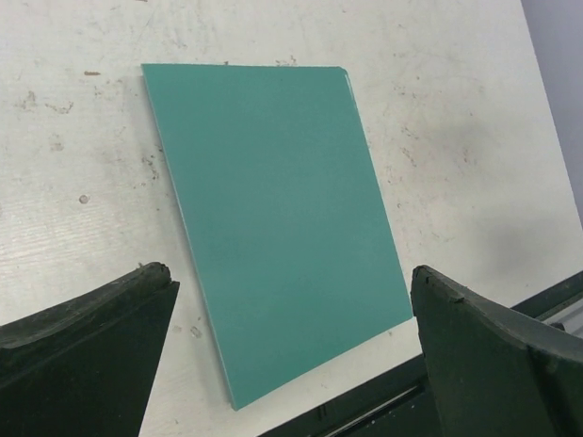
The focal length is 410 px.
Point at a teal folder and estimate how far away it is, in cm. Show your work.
Pixel: (260, 124)
Opposite edges: (243, 67), (323, 362)
Size in the image = √((323 - 243)² + (362 - 67)²) = 306 px
True size ≈ 31.0 cm
Distance = focal length × true size / size in the image = 410 × 31.0 / 306 = 41.5 cm
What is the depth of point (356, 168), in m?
0.469
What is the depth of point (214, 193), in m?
0.382
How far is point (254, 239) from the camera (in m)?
0.395
